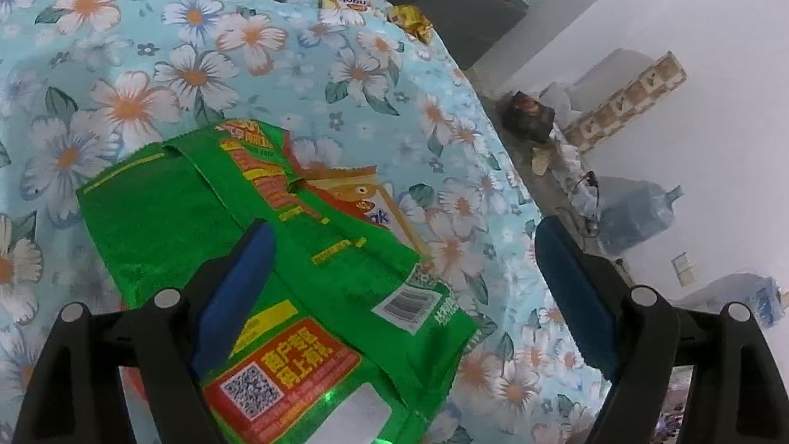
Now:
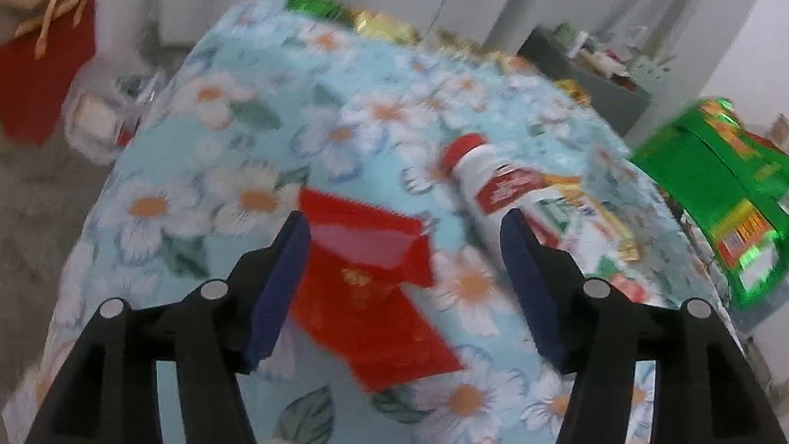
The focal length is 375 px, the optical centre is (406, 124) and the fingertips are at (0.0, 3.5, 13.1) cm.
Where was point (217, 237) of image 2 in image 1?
out of view
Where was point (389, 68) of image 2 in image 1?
[154, 28]
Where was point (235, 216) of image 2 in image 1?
out of view
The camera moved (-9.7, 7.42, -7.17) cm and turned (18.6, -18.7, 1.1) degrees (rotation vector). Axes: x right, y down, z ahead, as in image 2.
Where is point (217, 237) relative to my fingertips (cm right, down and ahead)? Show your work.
Match in image 1: out of view, so can't triangulate
Depth by eye ≈ 16.8 cm
Right of the camera ≈ -9.7 cm
Down from the camera ≈ 5.8 cm
Offset = (right, down, depth) - fingertips = (-9.7, 5.8, 16.8) - (0.0, 3.5, 13.1) = (-9.7, 2.3, 3.7) cm
If I closed now, would that point be between the fingertips? no
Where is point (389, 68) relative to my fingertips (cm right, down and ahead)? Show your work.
Match in image 1: (154, 28)
Lens distortion: too large to triangulate
Depth by eye ≈ 38.0 cm
Right of the camera = (x - centre x) × depth / focal length = (389 - 406) × 38.0 / 375 = -1.7 cm
Down from the camera = (y - centre y) × depth / focal length = (68 - 124) × 38.0 / 375 = -5.7 cm
Offset = (right, down, depth) - fingertips = (-1.7, -5.7, 38.0) - (0.0, 3.5, 13.1) = (-1.7, -9.2, 24.9) cm
If I closed now, would that point be between the fingertips? no
